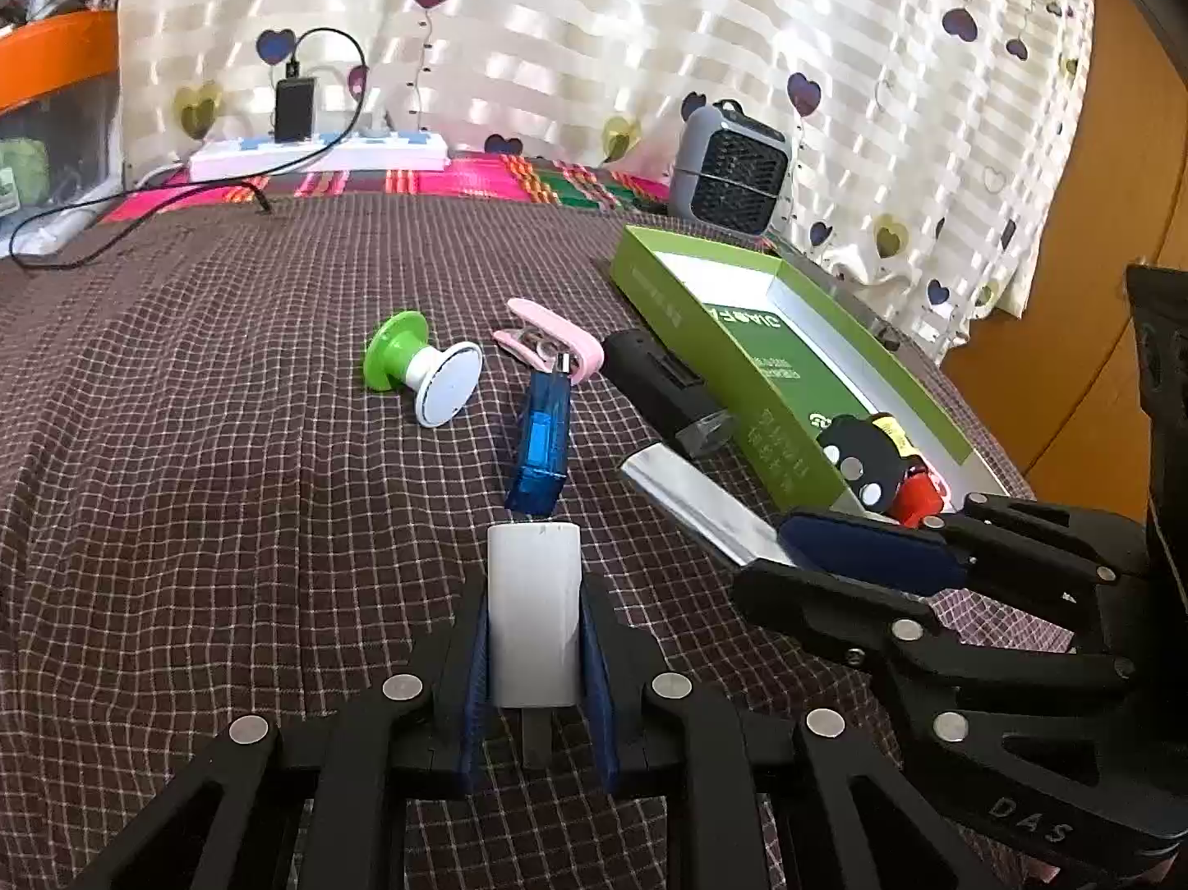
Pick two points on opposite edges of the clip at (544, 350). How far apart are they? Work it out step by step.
Physical size: about 2.5 cm
Endpoints: (534, 369), (563, 318)
Apparent size = sqrt((563 - 534)^2 + (369 - 318)^2) = 59 px
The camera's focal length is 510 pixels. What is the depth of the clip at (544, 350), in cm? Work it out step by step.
Depth = focal length * physical size / apparent size = 510 * 2.5 / 59 = 21.6 cm
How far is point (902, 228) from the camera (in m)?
0.594
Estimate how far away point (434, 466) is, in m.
0.171
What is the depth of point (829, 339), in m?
0.299
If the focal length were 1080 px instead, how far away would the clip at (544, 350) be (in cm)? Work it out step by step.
Depth = focal length * physical size / apparent size = 1080 * 2.5 / 59 = 45.8 cm
